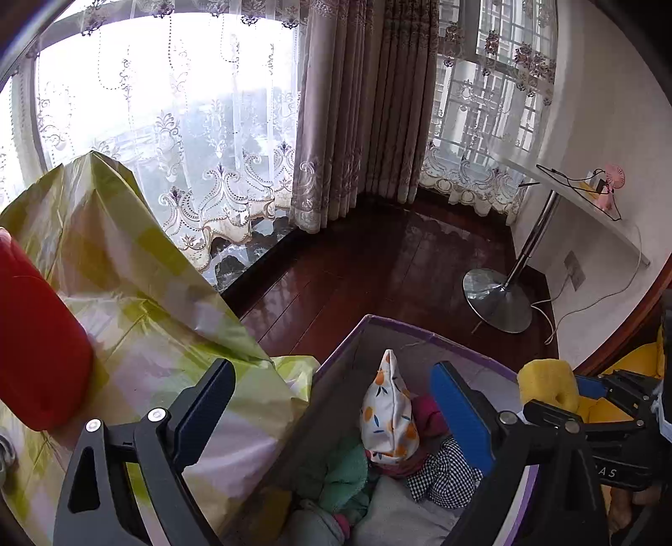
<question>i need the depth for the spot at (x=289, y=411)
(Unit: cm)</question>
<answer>17.1cm</answer>
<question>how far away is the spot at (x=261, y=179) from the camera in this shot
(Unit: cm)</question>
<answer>102.5cm</answer>
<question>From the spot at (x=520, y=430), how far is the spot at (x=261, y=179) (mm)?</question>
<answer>1159mm</answer>
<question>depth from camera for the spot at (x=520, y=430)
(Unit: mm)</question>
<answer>54mm</answer>
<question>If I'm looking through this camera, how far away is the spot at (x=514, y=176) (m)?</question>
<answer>1.242m</answer>
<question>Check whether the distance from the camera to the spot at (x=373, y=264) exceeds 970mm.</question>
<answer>Yep</answer>
